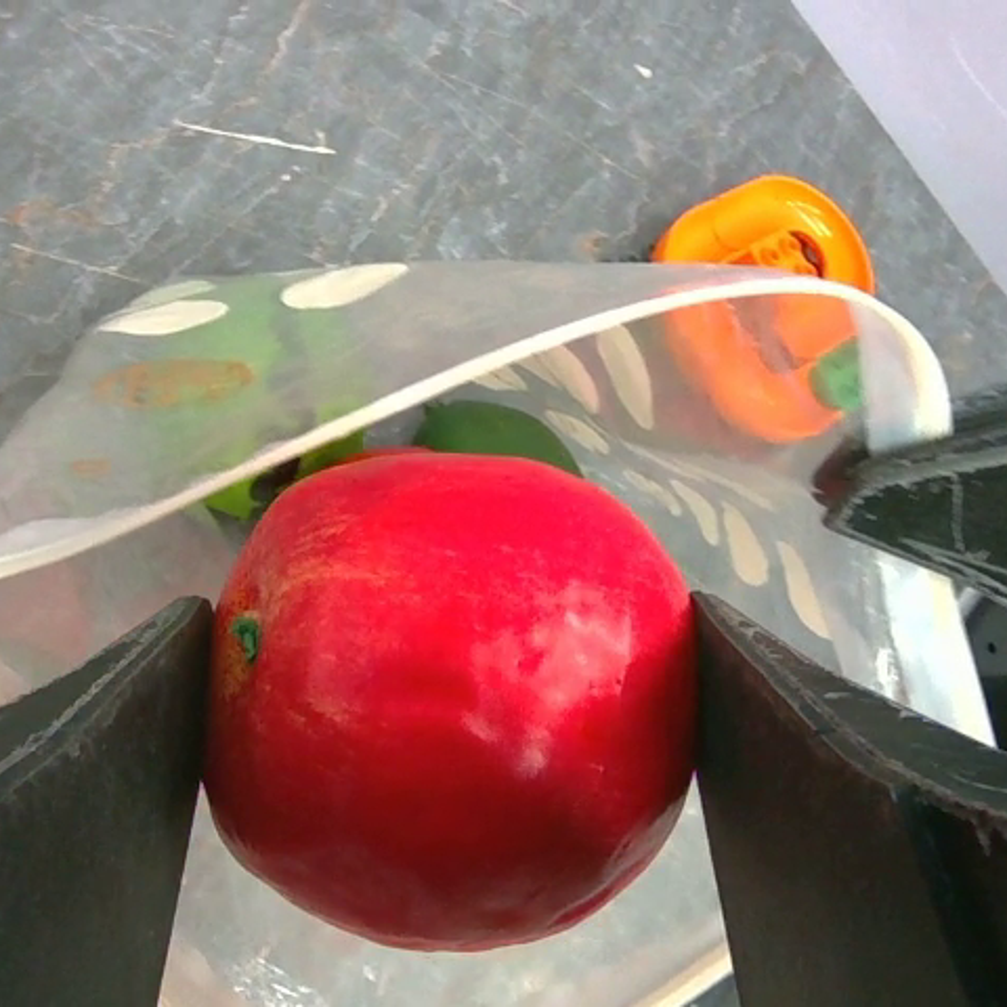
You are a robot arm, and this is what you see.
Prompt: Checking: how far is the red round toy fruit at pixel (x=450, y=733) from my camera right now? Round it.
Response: 11 cm

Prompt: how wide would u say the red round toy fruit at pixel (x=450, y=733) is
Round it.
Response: 7 cm

